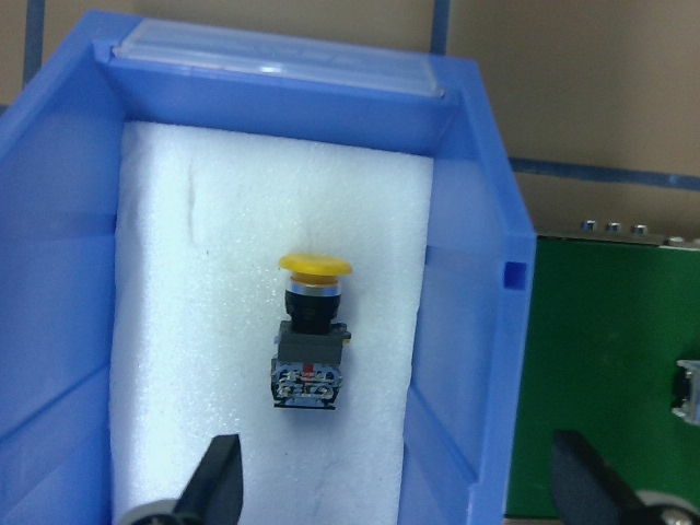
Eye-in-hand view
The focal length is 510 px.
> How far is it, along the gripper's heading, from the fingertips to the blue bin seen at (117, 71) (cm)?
9.7 centimeters
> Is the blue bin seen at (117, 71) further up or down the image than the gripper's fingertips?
up
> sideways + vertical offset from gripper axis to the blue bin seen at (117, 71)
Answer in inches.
4.9 inches to the left / 5.5 inches up
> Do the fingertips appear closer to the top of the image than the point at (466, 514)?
yes
